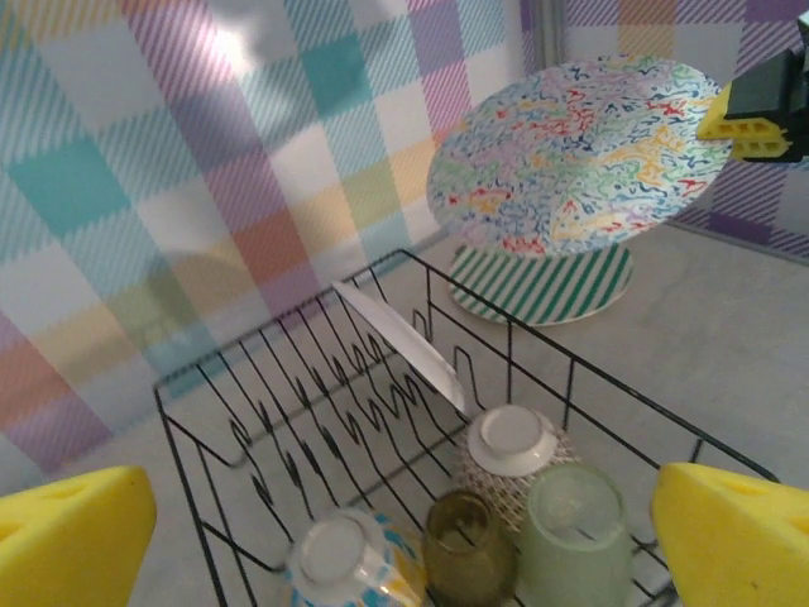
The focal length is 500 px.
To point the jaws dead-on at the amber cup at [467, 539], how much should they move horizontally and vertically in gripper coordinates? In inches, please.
1.9 in right, then 8.9 in down
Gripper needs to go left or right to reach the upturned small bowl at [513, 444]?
right
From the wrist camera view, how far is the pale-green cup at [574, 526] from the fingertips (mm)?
246 mm
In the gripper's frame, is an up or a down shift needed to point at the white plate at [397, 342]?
down
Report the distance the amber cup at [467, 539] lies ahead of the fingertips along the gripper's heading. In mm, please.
171 mm
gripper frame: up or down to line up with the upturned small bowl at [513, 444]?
down
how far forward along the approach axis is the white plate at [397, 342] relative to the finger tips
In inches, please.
11.8 in
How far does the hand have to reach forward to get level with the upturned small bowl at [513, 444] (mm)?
245 mm
